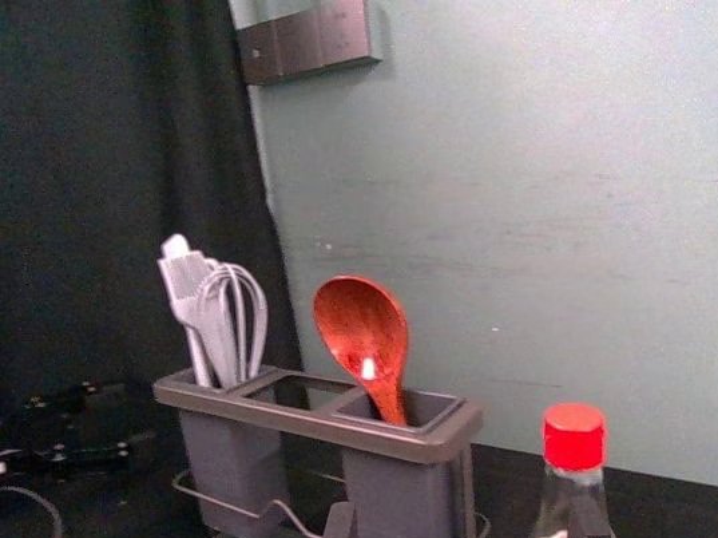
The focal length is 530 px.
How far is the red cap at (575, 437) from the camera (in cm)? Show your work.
Real size ≈ 3.3 cm
Edge pixels: (575, 403), (575, 470)
Size in pixels = 470 - 403 = 67 px
Depth = focal length * real size / size in pixels = 530 * 3.3 / 67 = 26.1 cm
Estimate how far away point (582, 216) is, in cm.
76.1
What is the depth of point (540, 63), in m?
0.73
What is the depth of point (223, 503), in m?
0.37
